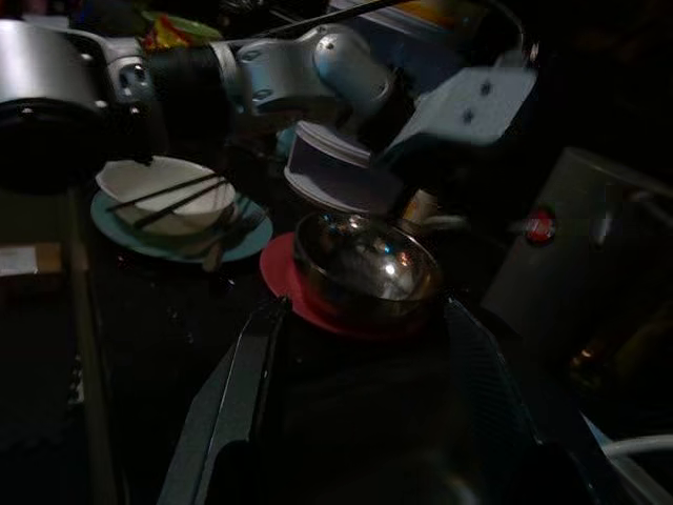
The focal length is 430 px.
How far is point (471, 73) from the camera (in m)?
0.26
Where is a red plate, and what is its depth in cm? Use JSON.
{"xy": [277, 263], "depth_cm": 52.5}
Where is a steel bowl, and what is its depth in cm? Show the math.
Location: (365, 274)
Edge pixels: (294, 260), (442, 282)
Size in pixels = √((442 - 294)² + (282 - 260)²) = 150 px
Real size ≈ 16.4 cm
Depth = focal length · real size / size in pixels = 430 · 16.4 / 150 = 47.0 cm
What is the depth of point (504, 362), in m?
0.08
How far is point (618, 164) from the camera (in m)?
0.46
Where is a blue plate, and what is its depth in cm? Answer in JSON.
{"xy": [158, 246], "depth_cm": 48.6}
